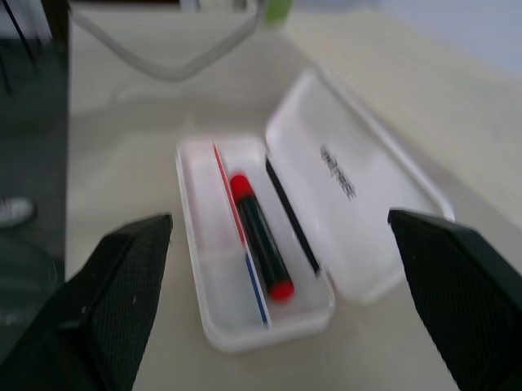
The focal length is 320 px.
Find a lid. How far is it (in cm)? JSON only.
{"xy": [343, 171], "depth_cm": 23.3}
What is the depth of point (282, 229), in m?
0.26
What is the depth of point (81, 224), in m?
0.25
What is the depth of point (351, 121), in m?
0.24
